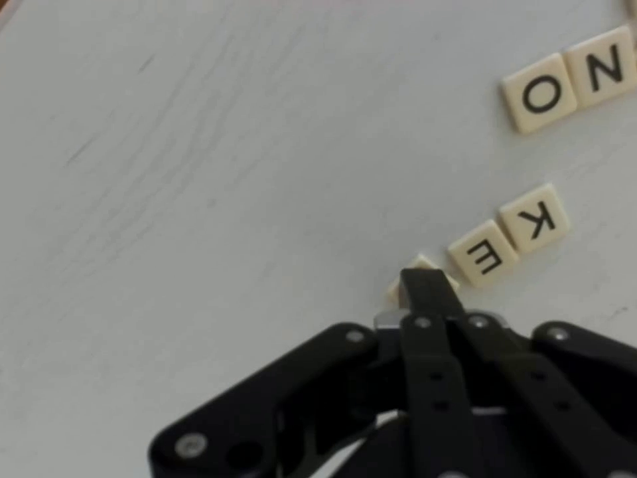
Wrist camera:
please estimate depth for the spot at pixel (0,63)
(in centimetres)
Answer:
Approx. 15.7cm
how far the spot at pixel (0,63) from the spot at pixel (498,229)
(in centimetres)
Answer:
Approx. 17.0cm
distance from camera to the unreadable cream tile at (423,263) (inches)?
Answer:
Approx. 6.8in
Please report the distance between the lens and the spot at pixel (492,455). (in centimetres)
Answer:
Approx. 8.2cm
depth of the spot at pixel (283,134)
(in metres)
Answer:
Approx. 0.160m
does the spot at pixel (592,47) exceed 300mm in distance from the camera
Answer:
No
